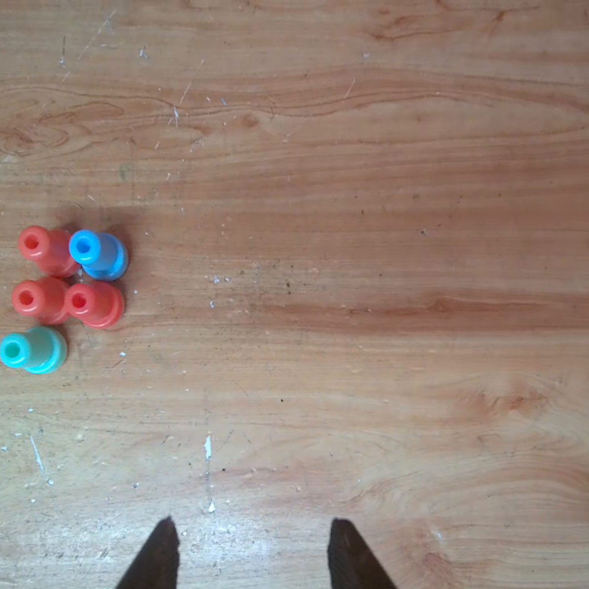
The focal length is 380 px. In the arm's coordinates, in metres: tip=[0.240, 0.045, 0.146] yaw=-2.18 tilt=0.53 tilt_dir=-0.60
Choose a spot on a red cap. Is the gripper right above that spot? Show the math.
Red cap: pixel (43, 244)
Where the gripper would land: (259, 434)
Gap right in the image: about -0.115 m
Gap up in the image: about 0.099 m
Image right, in the arm's axes = (cos(yaw), sin(yaw)) = (cos(-2.18), sin(-2.18)) = (-0.572, -0.820)
Image up, in the arm's axes = (-sin(yaw), cos(yaw)) = (0.820, -0.572)
Move = gap right * image right + gap up * image up = -0.115 * (-0.572, -0.820) + 0.099 * (0.820, -0.572) = (0.147, 0.038) m
New position = tip + move = (0.240, 0.045) + (0.147, 0.038) = (0.387, 0.083) m
Distance to move = sqrt(0.147^2 + 0.038^2) = 0.152 m
Lined up (within 0.02 m)? 0.152 >= 0.02, so no
